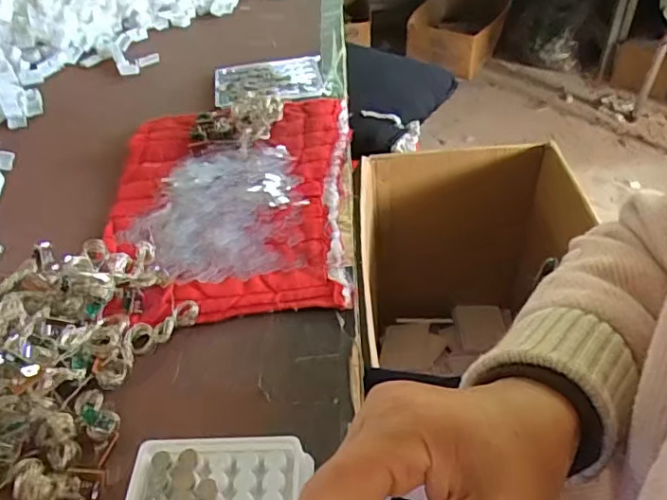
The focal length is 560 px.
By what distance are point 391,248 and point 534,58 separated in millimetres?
1347

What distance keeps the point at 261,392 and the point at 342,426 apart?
6.2cm

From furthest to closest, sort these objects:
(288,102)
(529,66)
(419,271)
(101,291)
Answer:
(529,66), (419,271), (288,102), (101,291)

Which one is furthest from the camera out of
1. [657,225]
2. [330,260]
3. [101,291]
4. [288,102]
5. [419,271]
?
[419,271]

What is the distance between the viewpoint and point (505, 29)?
2.102 m

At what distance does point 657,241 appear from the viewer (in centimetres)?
31.3

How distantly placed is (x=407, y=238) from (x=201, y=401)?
73.7cm

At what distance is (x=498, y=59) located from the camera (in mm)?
2110

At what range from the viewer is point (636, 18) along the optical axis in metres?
1.866

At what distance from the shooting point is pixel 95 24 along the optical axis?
0.828 metres

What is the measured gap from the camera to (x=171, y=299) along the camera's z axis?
1.430ft

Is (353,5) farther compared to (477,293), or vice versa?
(353,5)

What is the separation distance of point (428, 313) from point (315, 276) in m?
0.764

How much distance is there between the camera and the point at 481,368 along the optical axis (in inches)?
10.68

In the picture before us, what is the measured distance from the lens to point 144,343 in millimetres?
416

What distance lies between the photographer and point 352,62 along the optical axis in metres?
1.172

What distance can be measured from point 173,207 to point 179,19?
1.585ft

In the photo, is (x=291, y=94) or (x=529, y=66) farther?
(x=529, y=66)

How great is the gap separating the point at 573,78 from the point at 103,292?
6.705 ft

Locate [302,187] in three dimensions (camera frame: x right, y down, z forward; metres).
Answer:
(-0.029, -0.059, 0.528)

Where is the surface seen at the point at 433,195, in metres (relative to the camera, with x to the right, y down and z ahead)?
(0.178, -0.097, 0.995)

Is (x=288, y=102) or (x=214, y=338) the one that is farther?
(x=288, y=102)

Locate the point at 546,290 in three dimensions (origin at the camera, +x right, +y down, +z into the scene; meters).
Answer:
(0.122, 0.023, 0.319)
